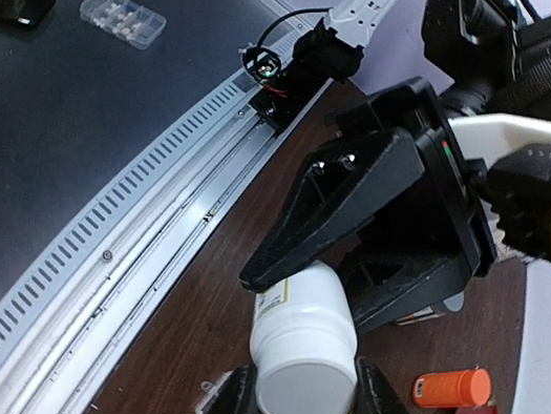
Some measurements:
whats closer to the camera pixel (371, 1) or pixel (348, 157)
The closer one is pixel (348, 157).
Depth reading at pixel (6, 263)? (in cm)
Approximately 28.7 cm.
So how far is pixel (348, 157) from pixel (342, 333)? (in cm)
Roughly 7.4 cm.
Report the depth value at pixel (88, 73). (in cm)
Its depth is about 40.6 cm.
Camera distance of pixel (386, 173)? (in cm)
Somewhere near 12.1 cm.
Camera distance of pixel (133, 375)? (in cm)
I'd estimate 31.2 cm.
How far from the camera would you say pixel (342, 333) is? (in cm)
About 9.4 cm.
